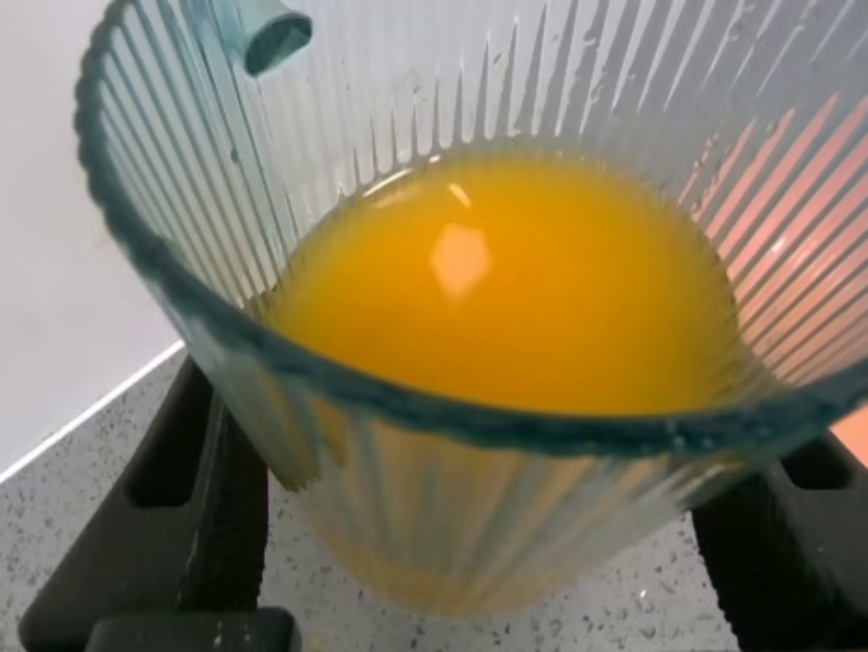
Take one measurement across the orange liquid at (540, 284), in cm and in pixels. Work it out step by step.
Real span ≈ 7.6 cm
Edge pixels: (312, 248), (733, 315)
Apparent span = √((733 − 312)² + (315 − 248)²) = 426 px
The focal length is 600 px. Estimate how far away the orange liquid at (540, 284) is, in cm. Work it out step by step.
Depth = focal length × real span ÷ apparent span = 600 × 7.6 ÷ 426 = 10.7 cm
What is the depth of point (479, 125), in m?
0.121
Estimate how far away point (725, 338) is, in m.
0.094
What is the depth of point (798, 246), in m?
0.084
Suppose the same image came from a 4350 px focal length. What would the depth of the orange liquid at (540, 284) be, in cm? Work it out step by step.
Depth = focal length × real span ÷ apparent span = 4350 × 7.6 ÷ 426 = 77.6 cm
